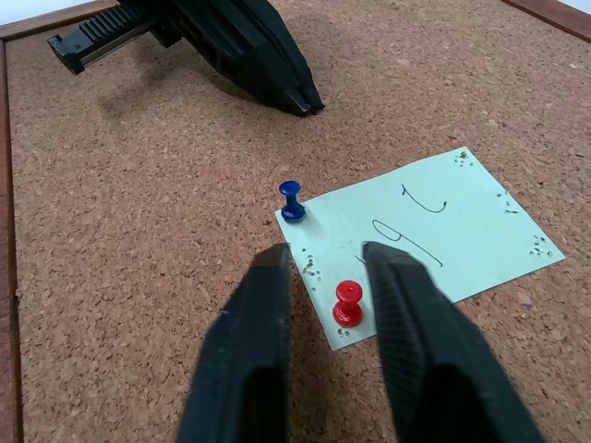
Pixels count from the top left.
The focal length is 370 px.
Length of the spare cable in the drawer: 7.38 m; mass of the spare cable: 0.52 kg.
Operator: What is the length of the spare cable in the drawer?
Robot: The spare cable in the drawer is 7.38 m long.
Operator: Say which is nearer to the lens: the blue pushpin at <291, 202> or the surface at <27, 36>. Use a full sentence.
Robot: Of the surface at <27, 36> and the blue pushpin at <291, 202>, the one nearer the lens is the blue pushpin at <291, 202>.
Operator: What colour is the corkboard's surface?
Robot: Speckled brown
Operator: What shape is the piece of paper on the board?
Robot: The paper is rectangular.
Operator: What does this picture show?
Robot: A corkboard holds a pale sheet of paper with a red pushpin and a blue pushpin at its corners, with black gripper parts in view.
